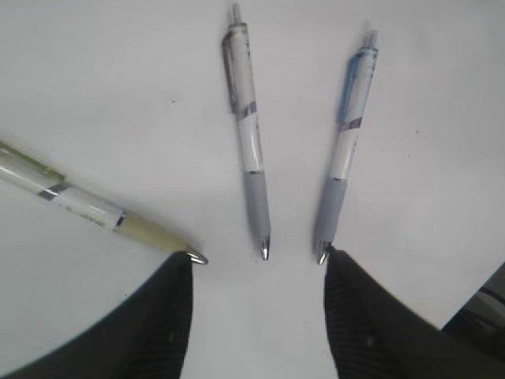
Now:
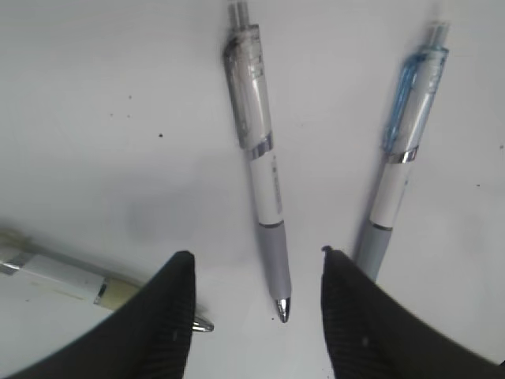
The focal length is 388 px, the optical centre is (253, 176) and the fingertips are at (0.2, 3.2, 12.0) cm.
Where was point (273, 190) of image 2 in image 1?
[256, 143]
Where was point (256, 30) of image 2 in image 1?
[245, 26]
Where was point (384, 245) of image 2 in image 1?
[342, 193]
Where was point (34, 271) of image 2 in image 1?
[68, 198]
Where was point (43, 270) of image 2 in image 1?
[75, 198]
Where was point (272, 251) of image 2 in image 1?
[255, 193]
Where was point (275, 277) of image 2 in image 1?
[257, 217]
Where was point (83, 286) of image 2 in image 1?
[105, 214]
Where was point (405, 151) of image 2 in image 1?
[353, 121]
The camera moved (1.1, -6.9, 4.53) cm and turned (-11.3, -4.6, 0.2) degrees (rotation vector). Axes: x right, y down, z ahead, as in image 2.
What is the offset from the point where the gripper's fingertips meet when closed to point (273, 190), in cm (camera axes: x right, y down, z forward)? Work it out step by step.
Same point in image 1: (256, 143)
Lens distortion: small
Without the rotation = (256, 143) rotated by (11.3, 4.6, -0.2) degrees = (288, 63)
Parallax in y = 63 - 190 = -127 px
Pixels from centre = 63 - 176 = -113 px
Depth = (focal length * move down - pixels from centre * move ahead) / parallax = (388 * (-6.9) - (-113) * 4.53) / (-127) = (-2677.2 - (-511.89)) / (-127) = -2165.31 / (-127) = 17.0 cm
Right of the camera = (x - centre x) * depth / focal length = (273 - 253) * 17.0 / 388 = 0.9 cm
Down from the camera = (y - centre y) * depth / focal length = (190 - 176) * 17.0 / 388 = 0.6 cm
From the fingertips = (right, down, depth) - fingertips = (0.9, 0.6, 17.0) - (0.2, 3.2, 12.0) = (0.7, -2.6, 5.0) cm
If I closed now, would that point be between the fingertips? no
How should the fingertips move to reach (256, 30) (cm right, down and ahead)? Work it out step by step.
Same point in image 1: (245, 26)
Lens distortion: small
Without the rotation = (245, 26) rotated by (11.3, 4.6, -0.2) degrees = (276, -71)
Parallax in y = -71 - 30 = -101 px
Pixels from centre = -71 - 176 = -247 px
Depth = (focal length * move down - pixels from centre * move ahead) / parallax = (388 * (-6.9) - (-247) * 4.53) / (-101) = (-2677.2 - (-1118.91)) / (-101) = -1558.29 / (-101) = 15.4 cm
Right of the camera = (x - centre x) * depth / focal length = (256 - 253) * 15.4 / 388 = 0.1 cm
Down from the camera = (y - centre y) * depth / focal length = (30 - 176) * 15.4 / 388 = -5.8 cm
From the fingertips = (right, down, depth) - fingertips = (0.1, -5.8, 15.4) - (0.2, 3.2, 12.0) = (-0.1, -9.0, 3.4) cm
If I closed now, would that point be between the fingertips? no
